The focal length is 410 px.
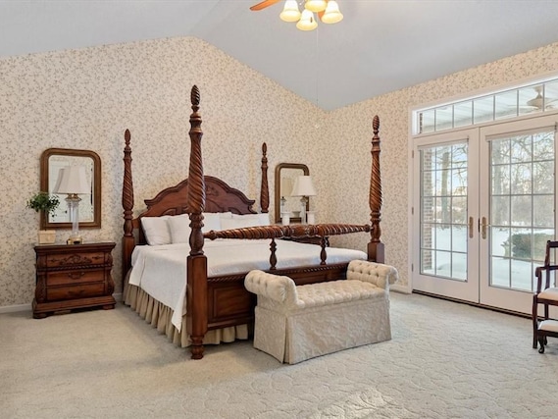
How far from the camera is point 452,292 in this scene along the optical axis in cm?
502

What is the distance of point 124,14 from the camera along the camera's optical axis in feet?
13.8

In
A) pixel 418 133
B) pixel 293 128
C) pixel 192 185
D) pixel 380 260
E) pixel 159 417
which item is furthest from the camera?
pixel 293 128

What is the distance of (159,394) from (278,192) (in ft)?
13.5

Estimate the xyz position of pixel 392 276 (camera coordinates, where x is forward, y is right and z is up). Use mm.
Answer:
(3565, 967, -568)

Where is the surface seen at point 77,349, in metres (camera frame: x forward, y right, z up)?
(3.25, -1.60, -1.12)

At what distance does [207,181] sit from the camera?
554cm

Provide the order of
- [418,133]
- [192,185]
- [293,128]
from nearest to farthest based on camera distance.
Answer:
1. [192,185]
2. [418,133]
3. [293,128]

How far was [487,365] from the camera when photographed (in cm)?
301

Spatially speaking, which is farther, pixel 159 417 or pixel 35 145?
pixel 35 145

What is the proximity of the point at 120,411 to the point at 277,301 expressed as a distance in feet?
4.11

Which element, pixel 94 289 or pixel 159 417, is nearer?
pixel 159 417

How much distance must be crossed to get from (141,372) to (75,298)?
1978 millimetres

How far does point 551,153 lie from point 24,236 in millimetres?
5563

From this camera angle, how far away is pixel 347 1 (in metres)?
4.21

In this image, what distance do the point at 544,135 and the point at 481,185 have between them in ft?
2.57

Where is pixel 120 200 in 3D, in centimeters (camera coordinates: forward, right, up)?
(507, -197, 11)

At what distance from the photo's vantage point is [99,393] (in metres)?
2.49

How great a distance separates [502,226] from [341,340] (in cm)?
246

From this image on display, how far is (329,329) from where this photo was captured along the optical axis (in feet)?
10.5

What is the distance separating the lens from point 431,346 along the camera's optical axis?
339 cm

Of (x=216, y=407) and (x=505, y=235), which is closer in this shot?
(x=216, y=407)

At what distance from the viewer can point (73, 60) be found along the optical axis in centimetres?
476
